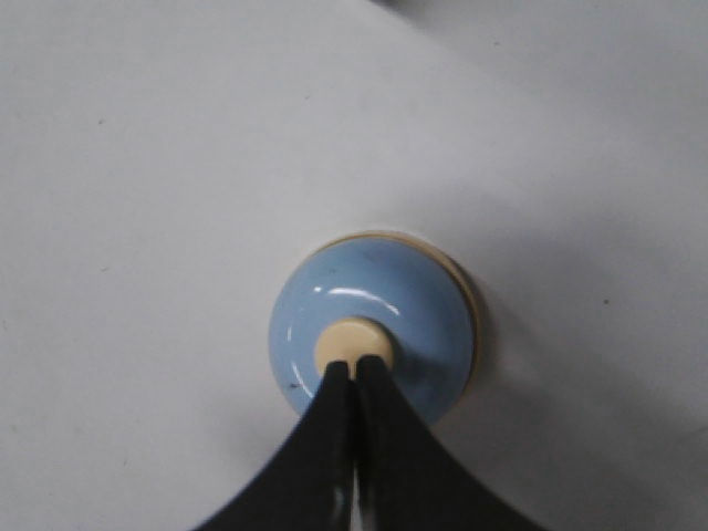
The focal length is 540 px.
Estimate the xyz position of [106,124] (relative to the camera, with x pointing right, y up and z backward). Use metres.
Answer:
(-0.088, 0.046, -0.198)

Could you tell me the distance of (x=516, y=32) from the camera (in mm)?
172

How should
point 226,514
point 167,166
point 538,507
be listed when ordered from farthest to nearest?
point 167,166 → point 538,507 → point 226,514

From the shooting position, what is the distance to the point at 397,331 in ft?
0.461

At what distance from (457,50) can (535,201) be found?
0.178 feet

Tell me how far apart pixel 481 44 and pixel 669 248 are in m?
0.084

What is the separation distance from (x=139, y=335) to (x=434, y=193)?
11.5cm

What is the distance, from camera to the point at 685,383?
16.4 cm

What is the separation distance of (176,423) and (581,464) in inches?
5.31

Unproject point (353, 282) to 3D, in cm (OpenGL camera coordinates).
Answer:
(0.1, -0.8, -14.4)

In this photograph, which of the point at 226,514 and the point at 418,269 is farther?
the point at 418,269

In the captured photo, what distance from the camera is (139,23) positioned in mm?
195

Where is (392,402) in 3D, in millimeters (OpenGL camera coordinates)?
(7, -25, -93)

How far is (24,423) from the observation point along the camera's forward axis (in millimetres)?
205

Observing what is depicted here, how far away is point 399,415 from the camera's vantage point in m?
0.089

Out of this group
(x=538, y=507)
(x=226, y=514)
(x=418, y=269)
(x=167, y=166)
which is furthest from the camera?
(x=167, y=166)

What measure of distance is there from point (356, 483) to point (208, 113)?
14.0 cm

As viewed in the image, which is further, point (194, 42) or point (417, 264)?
point (194, 42)

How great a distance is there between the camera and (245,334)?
0.189m

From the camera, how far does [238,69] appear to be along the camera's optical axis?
0.188m

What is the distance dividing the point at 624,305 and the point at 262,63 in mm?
140

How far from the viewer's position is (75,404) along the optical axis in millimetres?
201

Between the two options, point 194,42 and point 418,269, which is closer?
point 418,269
